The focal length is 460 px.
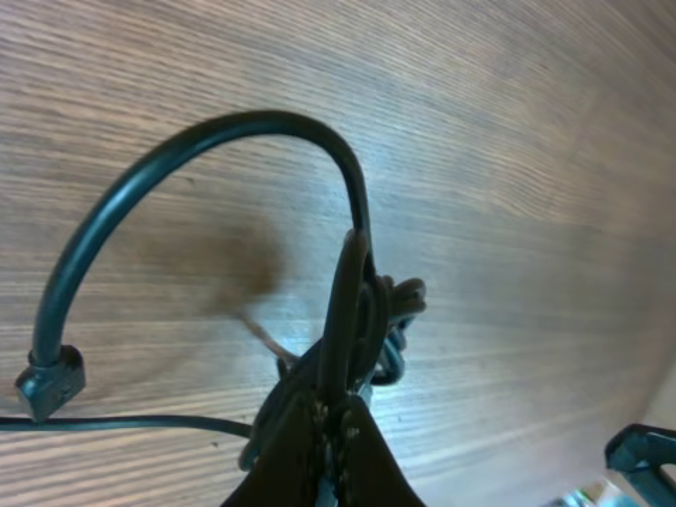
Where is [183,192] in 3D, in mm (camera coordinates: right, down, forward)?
(-69, -27, 202)

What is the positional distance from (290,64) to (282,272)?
0.105 meters

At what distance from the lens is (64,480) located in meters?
0.228

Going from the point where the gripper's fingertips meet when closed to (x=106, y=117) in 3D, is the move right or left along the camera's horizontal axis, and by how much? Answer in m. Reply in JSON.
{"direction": "left", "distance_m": 0.088}

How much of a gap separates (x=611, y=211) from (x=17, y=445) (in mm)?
453

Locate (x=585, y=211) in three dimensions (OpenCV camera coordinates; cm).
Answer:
(20.5, -3.5, 38.0)

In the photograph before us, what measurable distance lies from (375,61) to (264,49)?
0.059 metres

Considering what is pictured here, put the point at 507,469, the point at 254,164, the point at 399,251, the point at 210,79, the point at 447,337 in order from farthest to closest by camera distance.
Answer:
the point at 507,469, the point at 447,337, the point at 399,251, the point at 254,164, the point at 210,79

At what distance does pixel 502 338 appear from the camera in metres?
0.391

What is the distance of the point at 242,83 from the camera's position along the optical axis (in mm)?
197

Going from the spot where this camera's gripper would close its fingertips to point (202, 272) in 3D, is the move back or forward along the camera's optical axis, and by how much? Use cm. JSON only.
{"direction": "forward", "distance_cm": 12.7}

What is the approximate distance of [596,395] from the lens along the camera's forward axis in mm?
558

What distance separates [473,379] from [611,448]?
25.1cm

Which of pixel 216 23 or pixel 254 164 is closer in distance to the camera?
pixel 216 23

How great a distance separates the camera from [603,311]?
0.474 meters

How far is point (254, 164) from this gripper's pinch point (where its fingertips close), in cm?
14.7

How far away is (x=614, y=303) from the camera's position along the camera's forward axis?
1.576 ft

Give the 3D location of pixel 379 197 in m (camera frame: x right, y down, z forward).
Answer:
(0.024, -0.032, 0.261)

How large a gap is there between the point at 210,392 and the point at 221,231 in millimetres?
96

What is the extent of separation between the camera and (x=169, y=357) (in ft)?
0.760

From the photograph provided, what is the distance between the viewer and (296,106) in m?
0.214

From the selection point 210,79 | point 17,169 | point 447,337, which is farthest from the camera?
point 447,337

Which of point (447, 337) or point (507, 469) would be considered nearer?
point (447, 337)

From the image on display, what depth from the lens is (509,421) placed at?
1.520 ft

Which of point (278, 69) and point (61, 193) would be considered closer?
point (61, 193)

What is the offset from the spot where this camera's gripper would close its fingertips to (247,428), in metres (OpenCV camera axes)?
(-0.053, 0.073, 0.182)

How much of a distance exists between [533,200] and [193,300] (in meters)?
0.250
